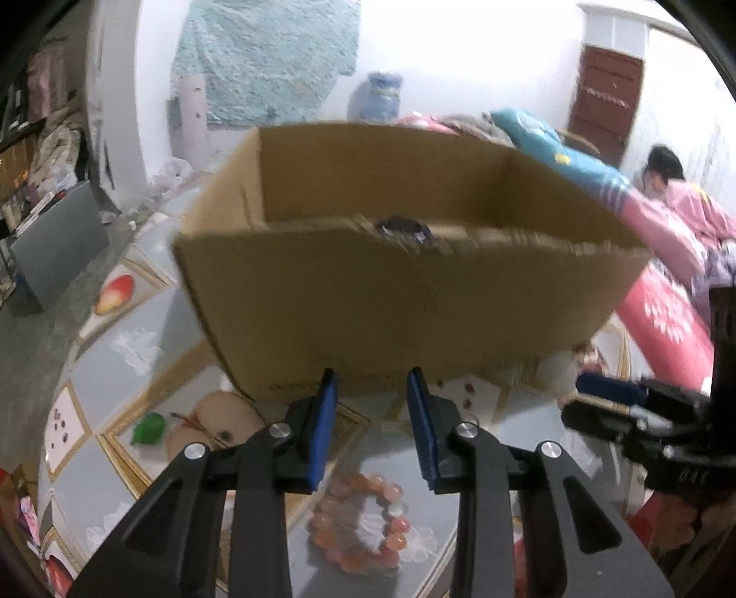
From the look of it, the spot at (398, 88) is 1.48 meters from the camera.
The distance from the camera to the spot at (261, 418) comes out to 0.15 meters.
The distance from the camera to the spot at (266, 325) comes out to 0.10 meters.
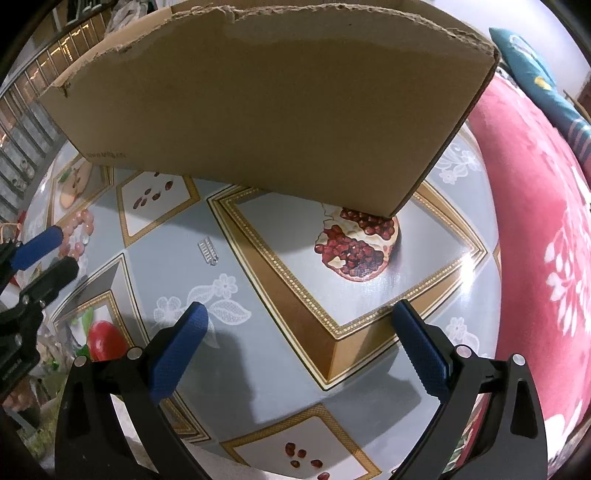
From the look of it, the spot at (385, 367) is 0.10 meters from the camera.
The distance from the camera to the spot at (191, 150) comes out to 0.11 meters.
The distance from the camera to the spot at (120, 174) comes out to 0.14 meters.
